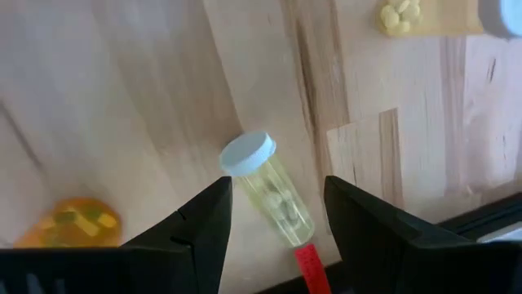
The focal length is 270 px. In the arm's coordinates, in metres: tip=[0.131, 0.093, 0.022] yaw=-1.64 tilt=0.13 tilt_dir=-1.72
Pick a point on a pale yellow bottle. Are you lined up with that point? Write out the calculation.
Pale yellow bottle: pixel (269, 188)
Where the gripper would land: (272, 160)
Gap right in the picture ≈ -0.001 m
Gap up in the picture ≈ -0.016 m
Picture right, in the arm's axes = (cos(yaw), sin(yaw)) = (cos(-1.64), sin(-1.64)) = (-0.069, -0.998)
Picture up, in the arm's axes = (-sin(yaw), cos(yaw)) = (0.998, -0.069)
Move = gap right · picture right + gap up · picture up = -0.001 · (-0.069, -0.998) + (-0.016) · (0.998, -0.069) = (-0.016, 0.002) m
Target = tip + move = (0.131, 0.093) + (-0.016, 0.002) = (0.115, 0.095) m
Length of the move = √((-0.016)² + 0.002²) = 0.016 m
Lined up (within 0.02 m)? 0.016 < 0.02, so yes
